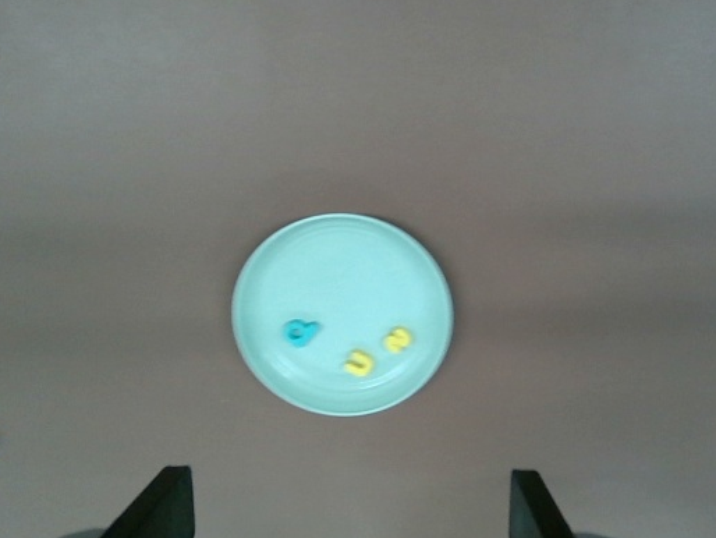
> Checking: how far is the surface at (202, 516) from my camera right now?
about 601 millimeters
> Checking: how far is the surface at (215, 307) from my camera right now?
about 528 millimeters
> Checking: how far is the surface at (492, 138) from my camera right now?
about 461 millimeters
> Checking: how far is the surface at (10, 71) from my camera right now?
about 480 millimeters
> Checking: how far is the surface at (153, 420) from my camera right now?
about 570 millimeters
> Checking: how far is the surface at (240, 188) from my camera right now?
about 492 millimeters
> Please tell me the depth of the surface at (74, 464) as seen from the camera.
about 594 millimeters
> How far would I have to move to get from the surface at (10, 71) to the surface at (492, 138) in a straight line?
about 416 millimeters
